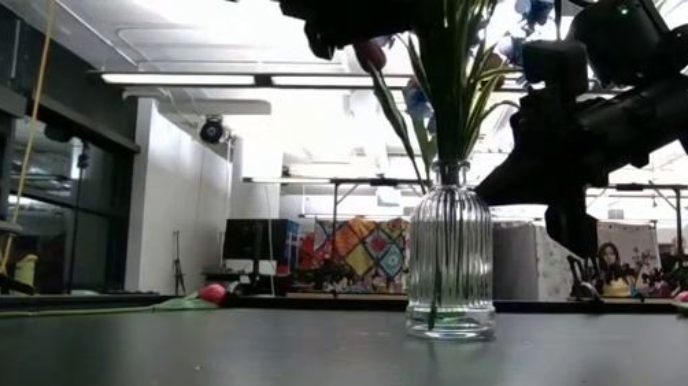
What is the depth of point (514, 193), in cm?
34.8
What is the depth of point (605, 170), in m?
0.351
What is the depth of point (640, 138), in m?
0.351
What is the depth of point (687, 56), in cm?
36.7
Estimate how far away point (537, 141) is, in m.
0.351
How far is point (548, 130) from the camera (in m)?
0.332
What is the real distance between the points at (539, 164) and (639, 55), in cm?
13.3
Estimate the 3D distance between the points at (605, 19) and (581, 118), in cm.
9.2
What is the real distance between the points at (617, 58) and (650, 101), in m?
0.049
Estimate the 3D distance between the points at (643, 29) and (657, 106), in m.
0.067
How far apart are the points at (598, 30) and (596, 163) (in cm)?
12.0
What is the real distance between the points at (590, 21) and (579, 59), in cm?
11.3
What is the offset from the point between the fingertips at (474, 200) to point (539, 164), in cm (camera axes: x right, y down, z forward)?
4.5, -2.4, -2.1
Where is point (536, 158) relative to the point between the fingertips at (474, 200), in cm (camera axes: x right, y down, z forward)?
4.5, -3.1, -1.4
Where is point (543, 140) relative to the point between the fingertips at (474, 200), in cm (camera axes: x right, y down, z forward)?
5.1, -4.5, -1.0
